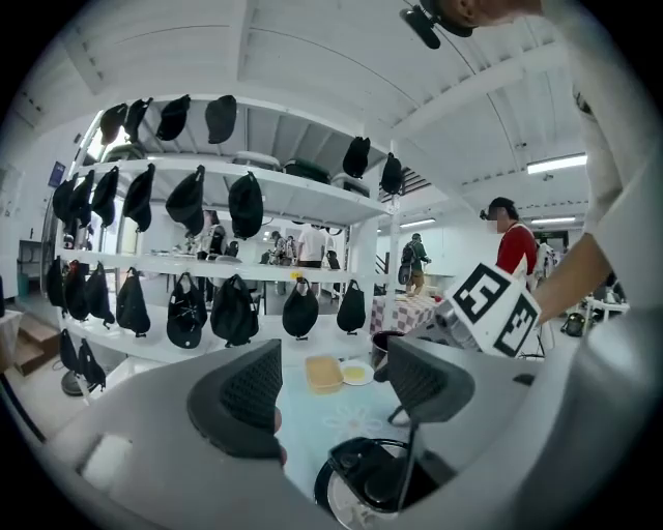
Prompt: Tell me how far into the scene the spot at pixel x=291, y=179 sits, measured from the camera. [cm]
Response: It's about 64.2 cm away.

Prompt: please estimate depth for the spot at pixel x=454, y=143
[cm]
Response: Approximately 156.7 cm.

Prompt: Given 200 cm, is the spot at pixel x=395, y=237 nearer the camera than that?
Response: yes

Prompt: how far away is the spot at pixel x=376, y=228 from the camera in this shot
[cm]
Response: The camera is 140.4 cm from the spot at pixel x=376, y=228.

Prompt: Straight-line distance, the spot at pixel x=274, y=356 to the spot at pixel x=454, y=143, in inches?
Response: Looks like 113.7 in.

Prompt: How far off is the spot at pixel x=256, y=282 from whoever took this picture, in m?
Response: 1.274 m, roughly.

